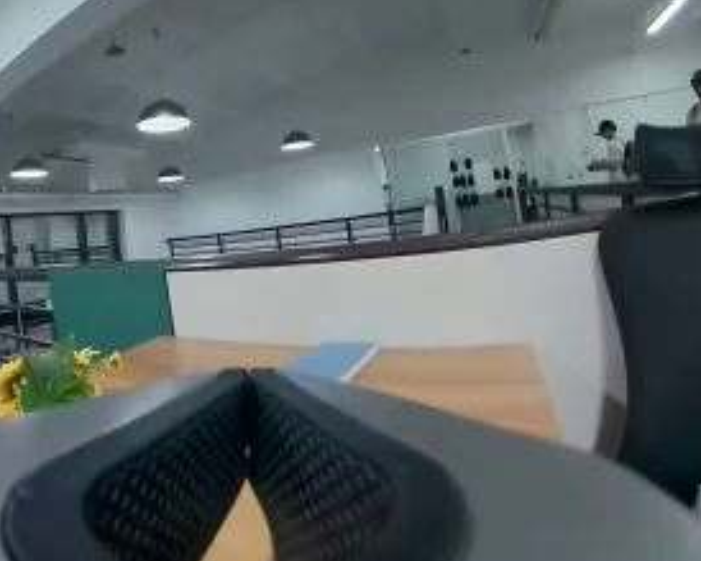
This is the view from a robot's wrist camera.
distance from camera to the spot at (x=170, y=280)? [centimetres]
About 108 cm from the camera.
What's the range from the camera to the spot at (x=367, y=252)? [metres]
It's roughly 0.91 m from the lens.
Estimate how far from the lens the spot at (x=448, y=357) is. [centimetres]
84 cm from the camera.
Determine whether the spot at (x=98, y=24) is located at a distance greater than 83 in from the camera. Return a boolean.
false
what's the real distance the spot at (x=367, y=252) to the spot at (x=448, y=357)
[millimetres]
They're about 289 mm apart.
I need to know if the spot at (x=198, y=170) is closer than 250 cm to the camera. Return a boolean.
false
